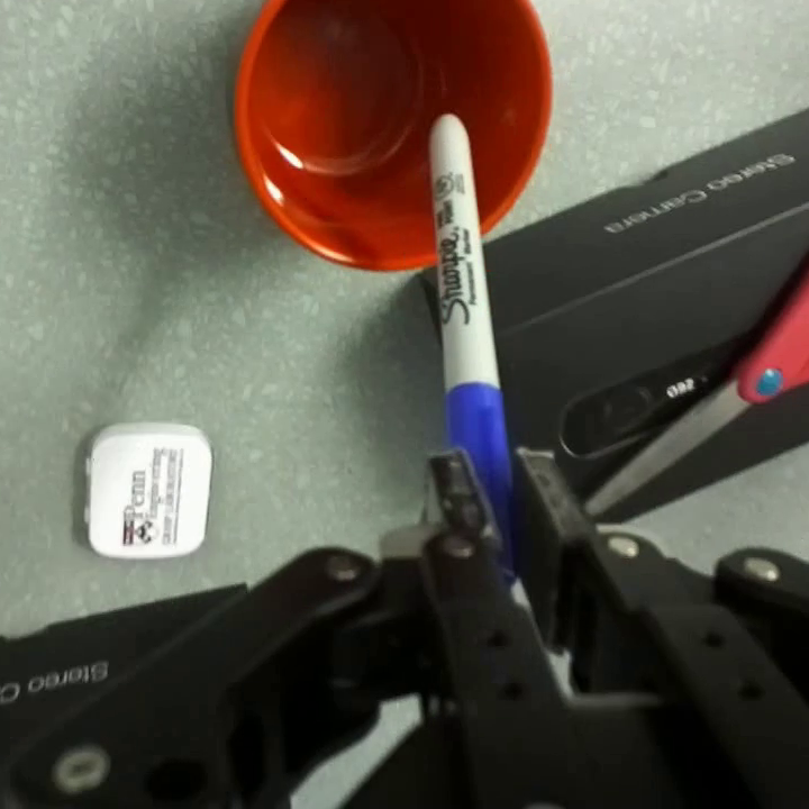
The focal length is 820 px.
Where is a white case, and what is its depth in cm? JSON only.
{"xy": [148, 491], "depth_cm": 33.8}
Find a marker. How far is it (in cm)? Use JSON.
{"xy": [464, 271], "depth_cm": 19.7}
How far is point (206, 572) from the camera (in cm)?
38.1
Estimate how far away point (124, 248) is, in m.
0.308
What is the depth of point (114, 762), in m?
0.085
